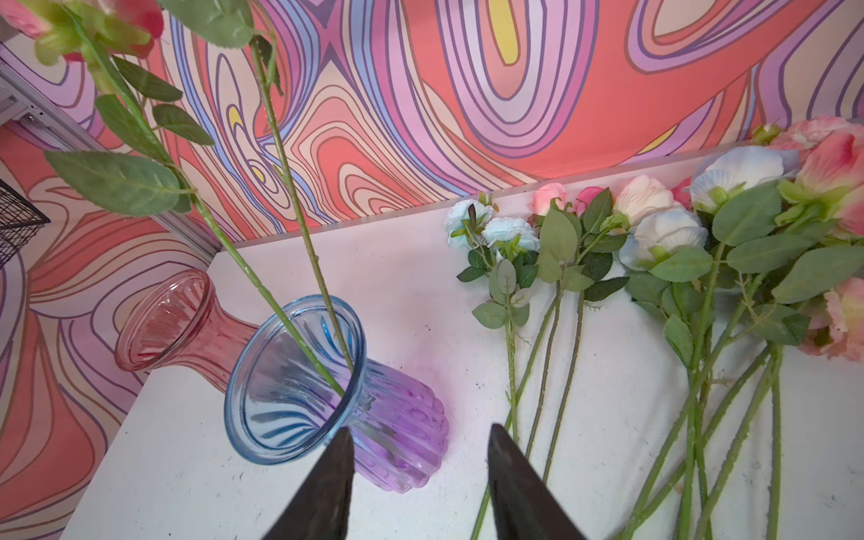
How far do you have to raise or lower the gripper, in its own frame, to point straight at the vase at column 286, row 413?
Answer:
Shift 9.0cm down.
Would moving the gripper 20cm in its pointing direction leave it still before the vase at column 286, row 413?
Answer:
No
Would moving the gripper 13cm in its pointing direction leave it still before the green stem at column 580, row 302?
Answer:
Yes
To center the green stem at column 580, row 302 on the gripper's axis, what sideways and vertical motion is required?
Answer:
Go 20.3cm right and 10.8cm down.
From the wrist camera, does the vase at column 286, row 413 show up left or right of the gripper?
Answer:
Left, no doubt.
